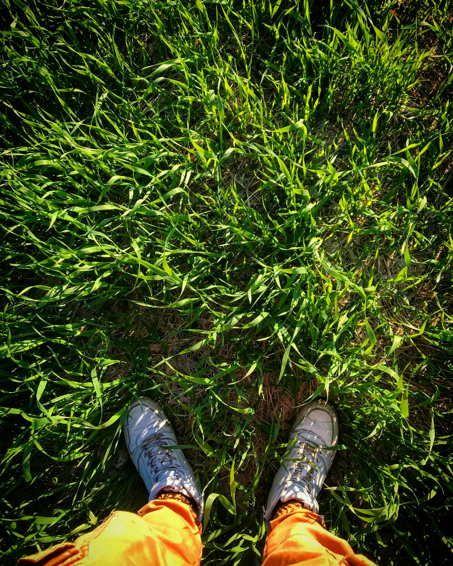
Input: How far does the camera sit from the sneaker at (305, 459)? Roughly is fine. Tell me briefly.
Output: The camera is 70 cm from the sneaker at (305, 459).
